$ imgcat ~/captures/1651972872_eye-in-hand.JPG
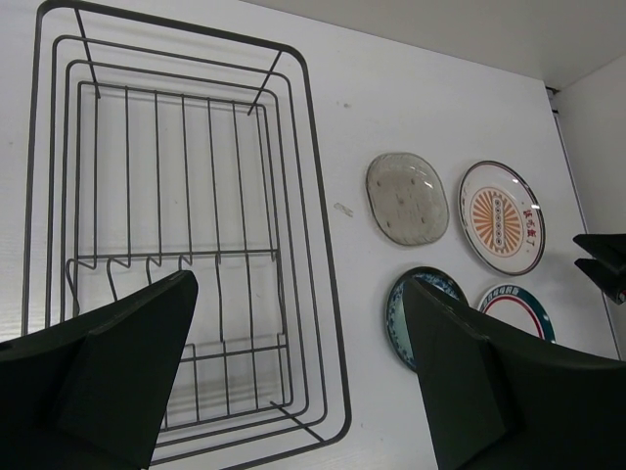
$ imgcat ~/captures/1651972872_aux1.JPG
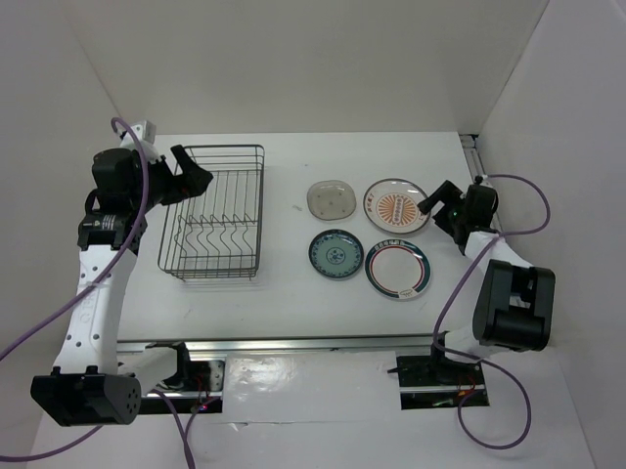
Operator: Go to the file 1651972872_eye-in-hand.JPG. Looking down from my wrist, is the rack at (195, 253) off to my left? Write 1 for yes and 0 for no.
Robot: 1
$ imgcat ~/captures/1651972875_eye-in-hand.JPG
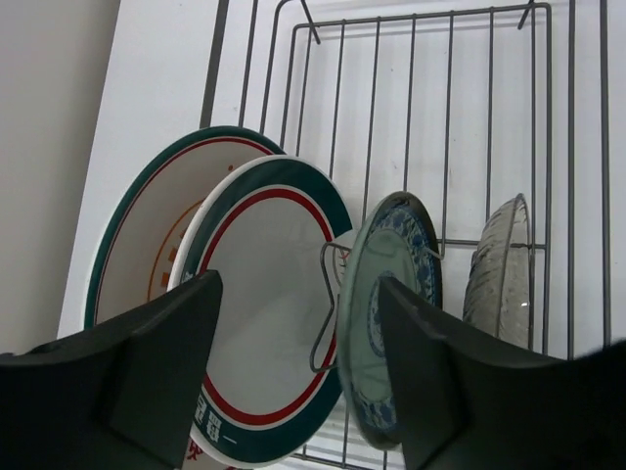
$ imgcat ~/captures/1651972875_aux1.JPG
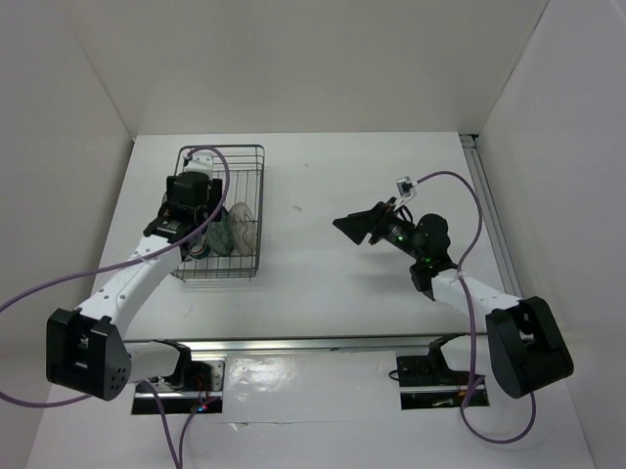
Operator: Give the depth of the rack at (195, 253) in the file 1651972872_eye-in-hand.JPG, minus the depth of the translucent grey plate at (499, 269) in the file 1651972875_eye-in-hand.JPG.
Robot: 25.3 centimetres
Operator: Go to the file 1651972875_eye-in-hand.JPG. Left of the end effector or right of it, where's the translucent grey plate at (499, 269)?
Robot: Right
